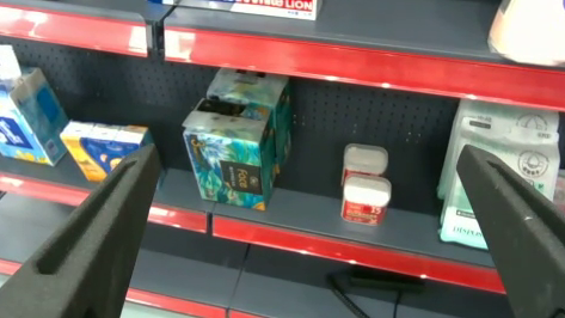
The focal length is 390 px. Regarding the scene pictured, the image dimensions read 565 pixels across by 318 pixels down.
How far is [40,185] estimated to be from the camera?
30.37 inches

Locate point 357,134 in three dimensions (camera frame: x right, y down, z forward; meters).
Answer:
(0.168, -0.053, 0.870)

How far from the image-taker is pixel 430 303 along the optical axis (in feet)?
3.170

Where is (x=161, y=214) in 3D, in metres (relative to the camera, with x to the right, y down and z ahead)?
(-0.230, 0.107, 0.742)

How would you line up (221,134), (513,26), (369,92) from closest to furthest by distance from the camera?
(513,26) → (221,134) → (369,92)

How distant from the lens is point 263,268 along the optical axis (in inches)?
39.50

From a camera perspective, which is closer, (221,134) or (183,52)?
(183,52)

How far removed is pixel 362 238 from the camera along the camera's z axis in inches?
27.36

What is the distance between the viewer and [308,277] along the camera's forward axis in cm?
99.0

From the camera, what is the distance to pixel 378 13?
18.71 inches

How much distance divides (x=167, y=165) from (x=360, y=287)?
1.855ft

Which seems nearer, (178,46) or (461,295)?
(178,46)

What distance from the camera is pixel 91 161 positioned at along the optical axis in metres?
0.721

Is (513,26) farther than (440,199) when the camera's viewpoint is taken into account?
No

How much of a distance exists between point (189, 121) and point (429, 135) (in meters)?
0.509

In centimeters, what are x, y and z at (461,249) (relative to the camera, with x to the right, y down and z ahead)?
(31.7, 16.0, 68.1)

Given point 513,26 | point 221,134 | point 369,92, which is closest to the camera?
point 513,26

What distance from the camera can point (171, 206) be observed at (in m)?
0.736

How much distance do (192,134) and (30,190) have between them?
415 millimetres

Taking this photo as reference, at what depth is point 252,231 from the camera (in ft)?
2.342

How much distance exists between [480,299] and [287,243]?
59.6cm

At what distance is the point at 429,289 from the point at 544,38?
0.766 meters

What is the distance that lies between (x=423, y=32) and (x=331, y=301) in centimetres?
71.1
